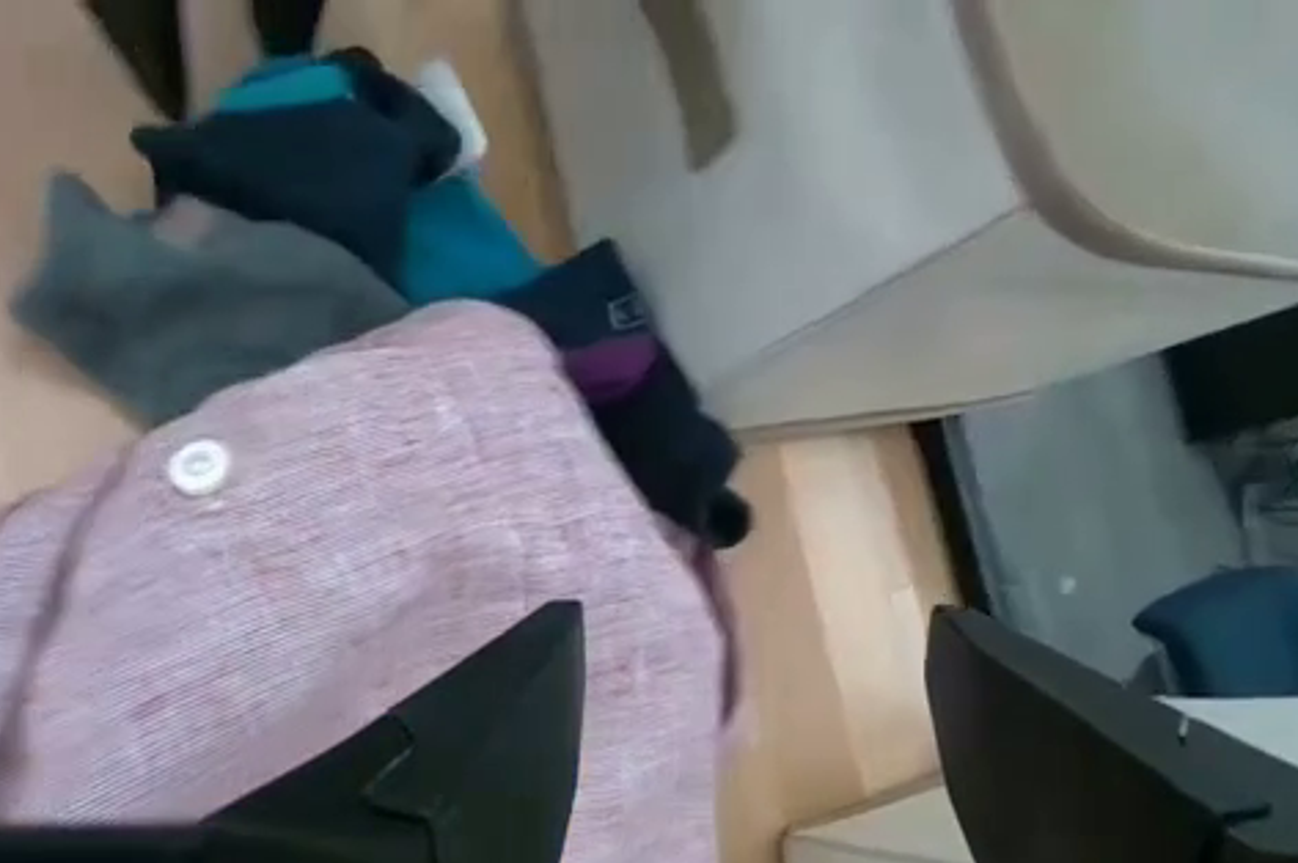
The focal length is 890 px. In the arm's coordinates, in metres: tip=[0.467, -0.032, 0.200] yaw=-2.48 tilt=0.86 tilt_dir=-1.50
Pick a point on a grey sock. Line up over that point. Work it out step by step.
Grey sock: at (191, 298)
Spot straight below the gripper: (354, 730)
Offset right in the image ≈ -0.065 m
Offset up in the image ≈ 0.118 m
Image right, in the arm's axes = (cos(yaw), sin(yaw)) = (cos(-2.48), sin(-2.48)) = (-0.789, -0.614)
Image up, in the arm's axes = (-sin(yaw), cos(yaw)) = (0.614, -0.789)
Move = offset right · image right + offset up · image up = -0.065 · (-0.789, -0.614) + 0.118 · (0.614, -0.789) = (0.124, -0.053) m
Target = tip + move = (0.467, -0.032) + (0.124, -0.053) = (0.591, -0.085) m
Length of the move = √(0.124² + (-0.053)²) = 0.135 m
Lined up already (within 0.02 m)? 0.135 ≥ 0.02, so no
